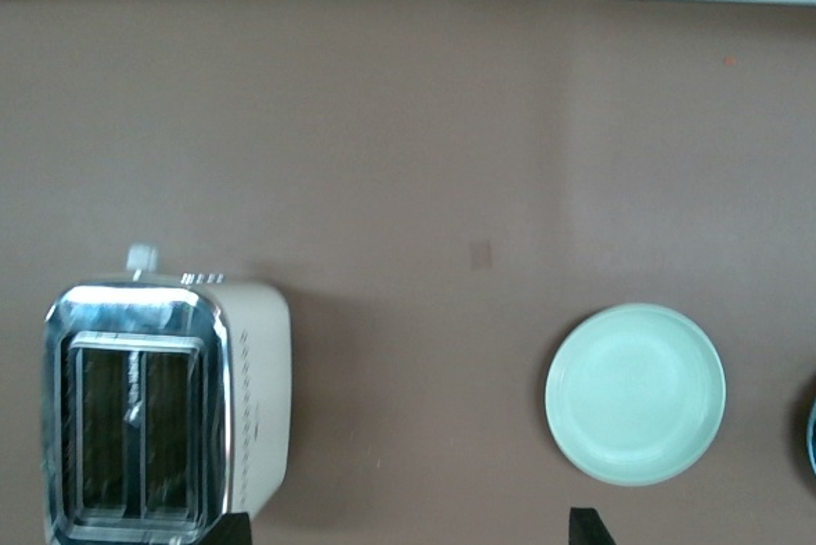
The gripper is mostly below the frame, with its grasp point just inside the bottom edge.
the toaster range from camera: 0.429 m
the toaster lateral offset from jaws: left by 0.215 m
